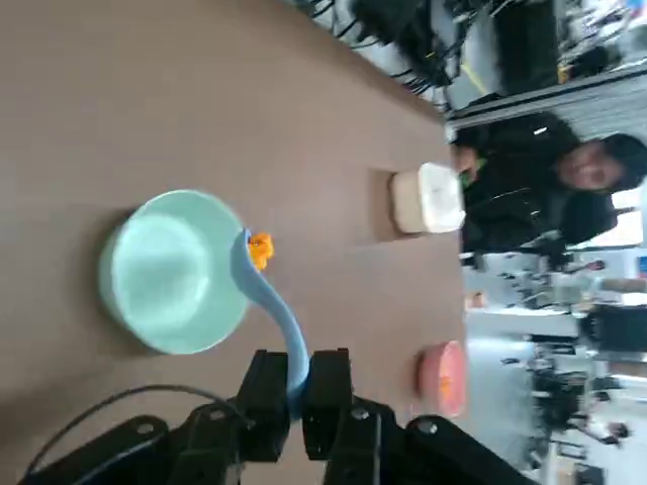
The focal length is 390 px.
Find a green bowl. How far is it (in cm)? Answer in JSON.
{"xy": [173, 270], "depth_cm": 32.3}
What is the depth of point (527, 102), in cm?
100.1
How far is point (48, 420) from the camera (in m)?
0.245
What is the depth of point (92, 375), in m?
0.268
